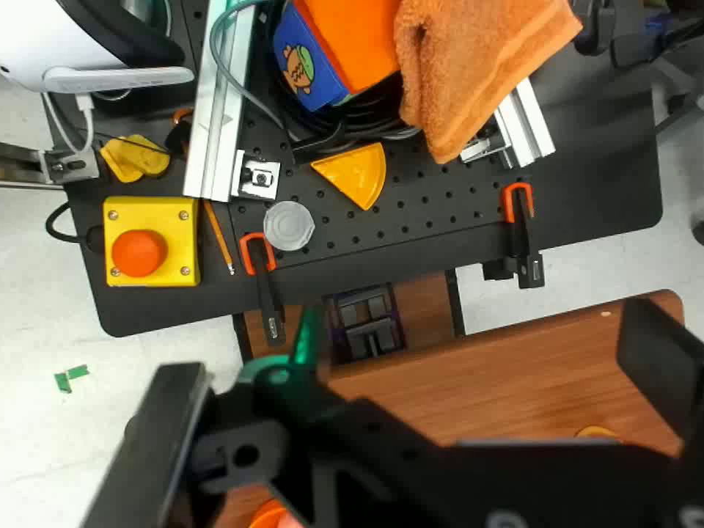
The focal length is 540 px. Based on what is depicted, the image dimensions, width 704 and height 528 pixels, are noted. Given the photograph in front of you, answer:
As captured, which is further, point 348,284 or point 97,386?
point 97,386

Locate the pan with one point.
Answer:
(268,512)

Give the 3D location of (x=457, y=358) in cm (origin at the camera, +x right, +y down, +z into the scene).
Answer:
(10.8, 9.7, 54.2)

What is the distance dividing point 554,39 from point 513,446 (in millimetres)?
374

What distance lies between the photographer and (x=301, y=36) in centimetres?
39.4

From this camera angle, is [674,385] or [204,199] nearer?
[674,385]

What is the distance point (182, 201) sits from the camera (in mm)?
479

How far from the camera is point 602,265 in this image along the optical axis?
1296 millimetres

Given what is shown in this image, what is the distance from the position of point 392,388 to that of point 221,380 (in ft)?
2.656

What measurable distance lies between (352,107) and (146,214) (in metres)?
0.202

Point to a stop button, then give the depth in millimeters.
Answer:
(139, 252), 454 millimeters

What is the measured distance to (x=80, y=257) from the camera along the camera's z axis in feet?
3.894

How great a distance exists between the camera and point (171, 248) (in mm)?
473

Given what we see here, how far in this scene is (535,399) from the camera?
55.8 cm

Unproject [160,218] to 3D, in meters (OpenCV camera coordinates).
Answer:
(-0.164, -0.040, 0.475)

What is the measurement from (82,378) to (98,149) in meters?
0.895

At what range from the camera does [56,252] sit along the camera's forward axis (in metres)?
1.177

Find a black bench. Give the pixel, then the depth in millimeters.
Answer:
[424,242], 527 millimeters

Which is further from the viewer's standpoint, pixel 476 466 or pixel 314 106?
pixel 314 106

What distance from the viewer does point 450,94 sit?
1.283ft
